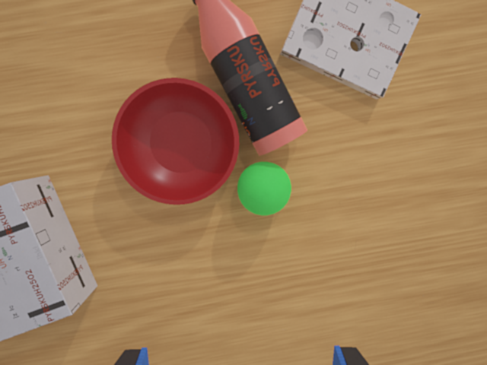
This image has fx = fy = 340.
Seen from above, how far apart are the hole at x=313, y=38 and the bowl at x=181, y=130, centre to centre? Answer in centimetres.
17.6 cm
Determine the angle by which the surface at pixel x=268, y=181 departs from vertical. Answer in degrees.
67 degrees
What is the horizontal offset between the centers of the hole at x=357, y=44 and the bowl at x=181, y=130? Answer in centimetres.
21.3 cm
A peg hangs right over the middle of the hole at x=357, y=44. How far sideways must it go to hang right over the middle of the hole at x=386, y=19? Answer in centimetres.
3.9 cm
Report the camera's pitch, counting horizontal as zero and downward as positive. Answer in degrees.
82 degrees
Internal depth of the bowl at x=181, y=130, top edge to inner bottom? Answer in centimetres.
3.7 cm
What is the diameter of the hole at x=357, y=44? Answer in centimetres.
1.5 cm
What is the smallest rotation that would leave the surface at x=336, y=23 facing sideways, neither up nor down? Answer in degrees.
90 degrees
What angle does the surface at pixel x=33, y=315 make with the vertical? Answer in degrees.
90 degrees
